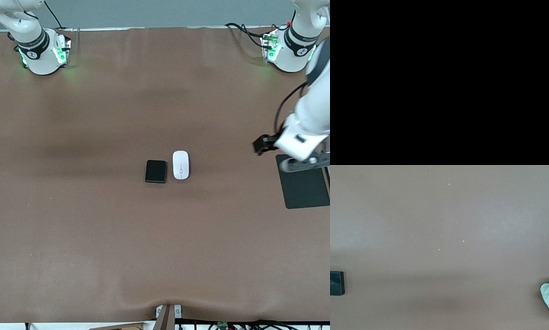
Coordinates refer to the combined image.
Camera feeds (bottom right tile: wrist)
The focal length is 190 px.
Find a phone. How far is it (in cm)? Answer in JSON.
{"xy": [333, 282], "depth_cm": 63.8}
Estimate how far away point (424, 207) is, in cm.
59.5
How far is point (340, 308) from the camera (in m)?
0.68
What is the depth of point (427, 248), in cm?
61.6
